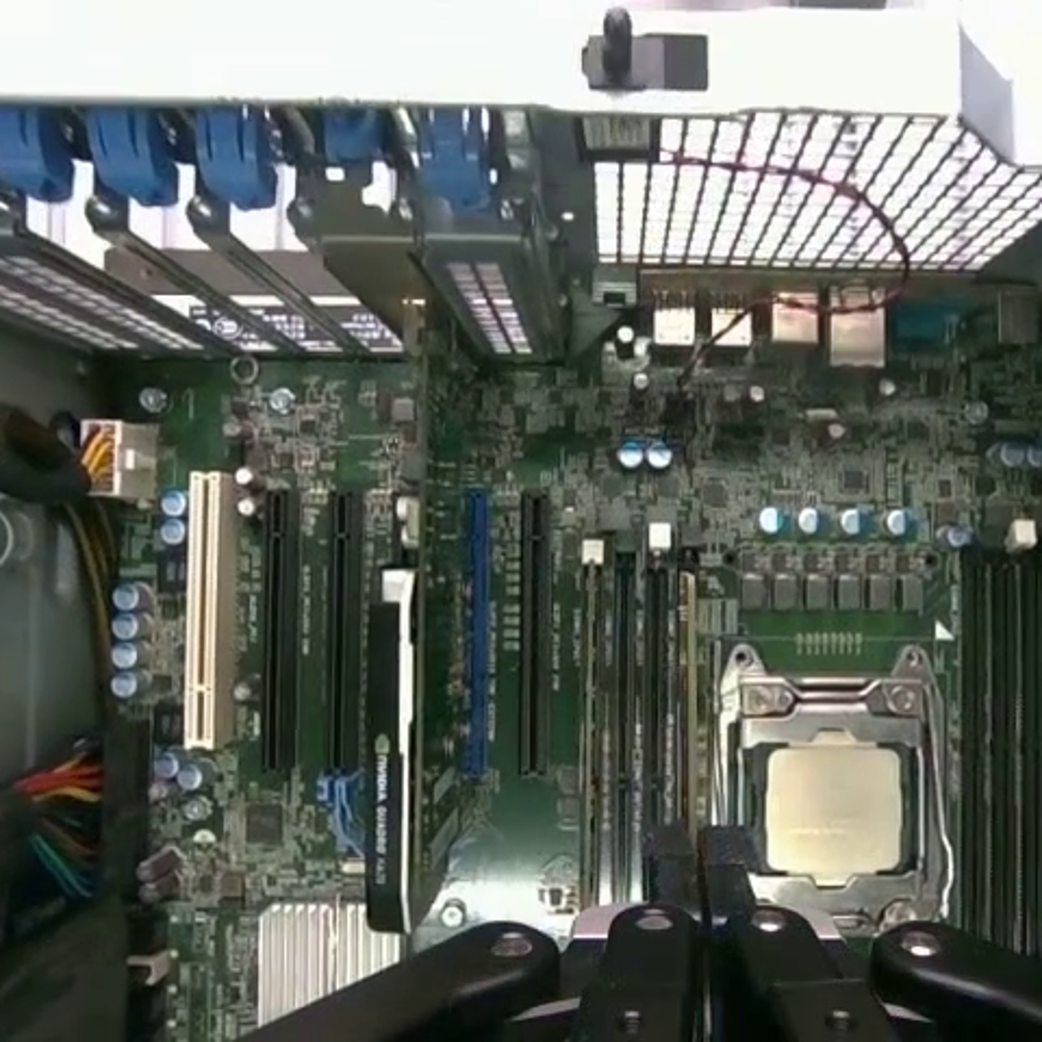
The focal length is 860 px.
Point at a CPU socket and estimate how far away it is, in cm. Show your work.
Location: (836, 806)
Edge pixels: (712, 786), (945, 789)
Size in pixels = √((945 − 712)² + (789 − 786)²) = 233 px
Actual size ≈ 7.6 cm
Depth = focal length × actual size ÷ size in pixels = 860 × 7.6 ÷ 233 = 28.1 cm
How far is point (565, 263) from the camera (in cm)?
24.3
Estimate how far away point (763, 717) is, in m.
0.28
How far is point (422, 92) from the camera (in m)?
0.13
